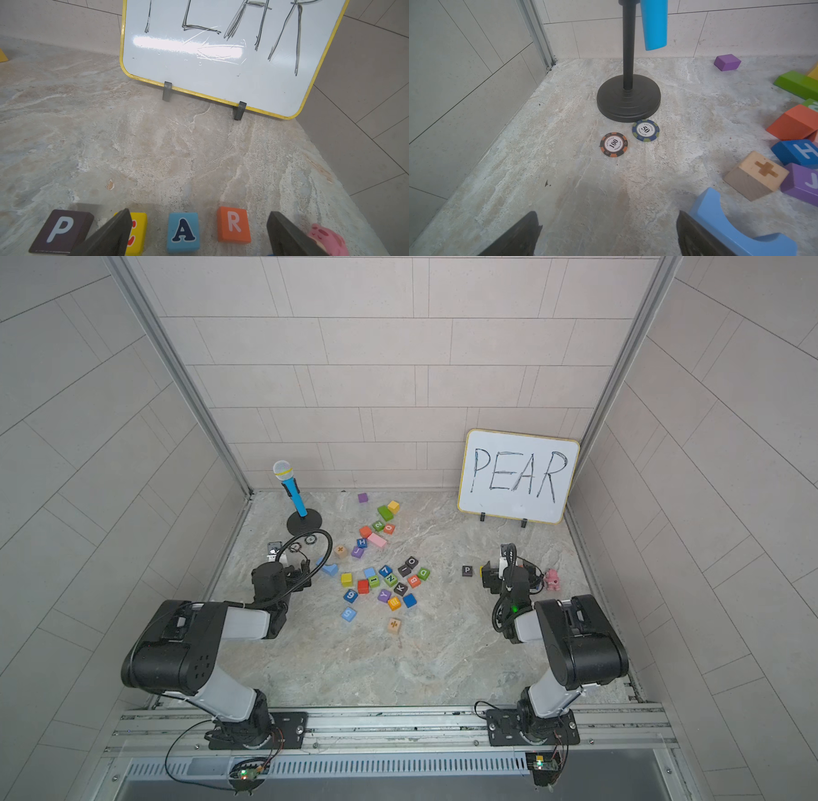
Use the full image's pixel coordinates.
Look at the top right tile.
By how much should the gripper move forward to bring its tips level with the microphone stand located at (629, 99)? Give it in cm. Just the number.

17.4

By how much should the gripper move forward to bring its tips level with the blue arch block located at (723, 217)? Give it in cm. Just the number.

1.2

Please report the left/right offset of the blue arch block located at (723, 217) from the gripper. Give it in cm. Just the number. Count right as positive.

9.4

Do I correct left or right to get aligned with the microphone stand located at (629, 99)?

right

